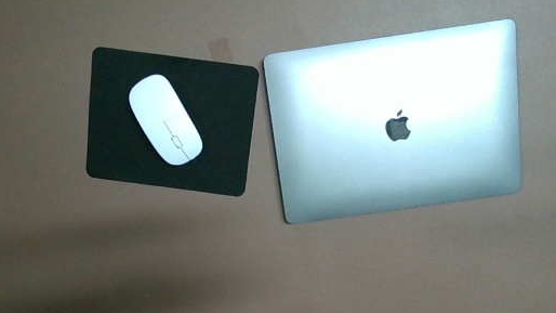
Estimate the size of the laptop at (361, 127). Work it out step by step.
Physical size ≈ 30.2 cm
Endpoints: (274, 140), (518, 105)
Apparent size = √((518 - 274)² + (140 - 105)²) = 246 px
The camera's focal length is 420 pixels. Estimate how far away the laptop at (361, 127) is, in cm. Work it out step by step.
Distance = focal length · physical size / apparent size = 420 · 30.2 / 246 = 51.6 cm
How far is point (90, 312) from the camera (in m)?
0.57
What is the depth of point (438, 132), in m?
0.52
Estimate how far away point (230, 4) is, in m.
0.50
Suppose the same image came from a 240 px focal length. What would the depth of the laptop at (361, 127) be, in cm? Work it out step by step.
Distance = focal length · physical size / apparent size = 240 · 30.2 / 246 = 29.5 cm
